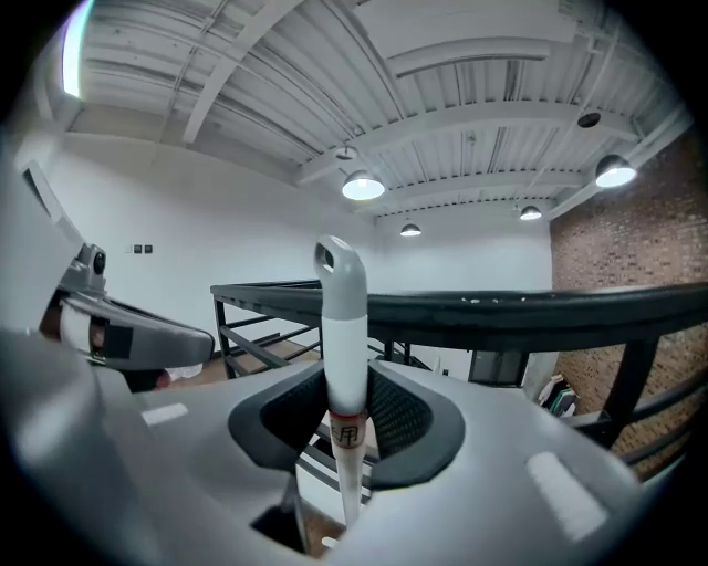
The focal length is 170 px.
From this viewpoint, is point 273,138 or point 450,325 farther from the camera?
point 273,138

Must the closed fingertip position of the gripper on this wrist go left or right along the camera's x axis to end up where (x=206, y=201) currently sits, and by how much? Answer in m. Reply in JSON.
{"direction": "left", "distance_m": 1.780}

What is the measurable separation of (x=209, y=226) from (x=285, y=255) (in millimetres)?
1226

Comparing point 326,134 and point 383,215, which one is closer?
point 326,134

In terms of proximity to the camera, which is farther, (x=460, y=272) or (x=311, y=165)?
(x=460, y=272)

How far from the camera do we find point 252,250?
2.142 m

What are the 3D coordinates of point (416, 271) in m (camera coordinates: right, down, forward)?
(2.056, -0.258, 5.170)

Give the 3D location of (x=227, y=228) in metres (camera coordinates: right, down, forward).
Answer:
(-1.617, -0.662, 1.818)

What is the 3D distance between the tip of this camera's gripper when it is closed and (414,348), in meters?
5.992

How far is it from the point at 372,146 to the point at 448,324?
2.504 metres

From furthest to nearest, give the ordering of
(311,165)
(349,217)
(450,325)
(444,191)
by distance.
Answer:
(349,217)
(444,191)
(311,165)
(450,325)

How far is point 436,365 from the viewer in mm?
3319

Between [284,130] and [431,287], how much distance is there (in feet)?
17.106

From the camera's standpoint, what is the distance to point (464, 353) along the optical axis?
4.466 meters

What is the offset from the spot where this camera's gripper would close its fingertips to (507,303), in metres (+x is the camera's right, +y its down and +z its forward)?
(0.188, -0.025, 0.047)

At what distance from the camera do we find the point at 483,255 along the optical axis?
412.9cm

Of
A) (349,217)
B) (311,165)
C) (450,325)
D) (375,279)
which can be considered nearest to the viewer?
(450,325)

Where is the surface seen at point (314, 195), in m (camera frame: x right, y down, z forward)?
(-0.752, -1.682, 3.084)

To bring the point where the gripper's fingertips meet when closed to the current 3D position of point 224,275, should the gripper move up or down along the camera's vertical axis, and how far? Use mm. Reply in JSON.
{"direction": "up", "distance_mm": 98}

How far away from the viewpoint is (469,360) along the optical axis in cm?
437.4

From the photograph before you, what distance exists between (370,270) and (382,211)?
1.982 m

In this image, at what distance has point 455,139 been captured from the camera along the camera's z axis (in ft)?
6.219

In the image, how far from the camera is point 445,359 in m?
4.725

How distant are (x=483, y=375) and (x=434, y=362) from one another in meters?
1.839

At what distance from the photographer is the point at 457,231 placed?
447.1 centimetres

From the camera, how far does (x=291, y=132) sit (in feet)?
5.935

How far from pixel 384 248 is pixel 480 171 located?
362.9 centimetres
